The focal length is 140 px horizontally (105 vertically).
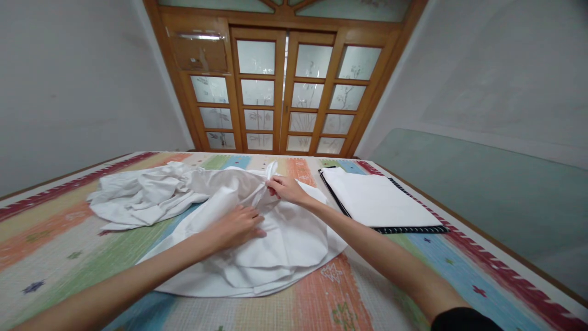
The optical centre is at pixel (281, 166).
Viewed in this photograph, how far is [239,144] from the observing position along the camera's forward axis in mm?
2287

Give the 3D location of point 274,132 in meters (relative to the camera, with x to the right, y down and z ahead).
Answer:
(-0.113, -0.693, 2.207)

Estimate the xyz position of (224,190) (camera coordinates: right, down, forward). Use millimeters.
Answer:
(-129, 72, 323)

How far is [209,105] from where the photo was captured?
6.098 ft

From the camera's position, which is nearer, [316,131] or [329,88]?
[329,88]

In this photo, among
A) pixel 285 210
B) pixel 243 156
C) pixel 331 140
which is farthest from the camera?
pixel 331 140

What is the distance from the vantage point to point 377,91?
1.767m

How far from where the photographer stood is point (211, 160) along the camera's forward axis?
0.778 m

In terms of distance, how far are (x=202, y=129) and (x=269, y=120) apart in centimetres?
101.2

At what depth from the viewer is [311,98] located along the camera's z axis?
1.875 meters

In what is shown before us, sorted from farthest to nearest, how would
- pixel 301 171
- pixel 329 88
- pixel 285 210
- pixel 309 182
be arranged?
pixel 329 88
pixel 301 171
pixel 309 182
pixel 285 210

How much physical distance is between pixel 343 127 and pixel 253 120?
130.3 centimetres

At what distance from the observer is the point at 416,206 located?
0.461 metres

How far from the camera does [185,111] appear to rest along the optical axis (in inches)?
74.90

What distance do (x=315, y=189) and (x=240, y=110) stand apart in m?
1.960

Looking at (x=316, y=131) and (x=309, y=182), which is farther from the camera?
(x=316, y=131)

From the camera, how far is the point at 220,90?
175.1 centimetres

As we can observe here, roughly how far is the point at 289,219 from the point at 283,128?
196.3 centimetres

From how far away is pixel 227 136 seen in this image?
7.277ft

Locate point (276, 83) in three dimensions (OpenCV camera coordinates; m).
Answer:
(-0.057, -1.342, 1.742)

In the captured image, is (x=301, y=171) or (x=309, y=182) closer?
(x=309, y=182)

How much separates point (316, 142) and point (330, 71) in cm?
112.5

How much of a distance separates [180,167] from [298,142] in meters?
2.010
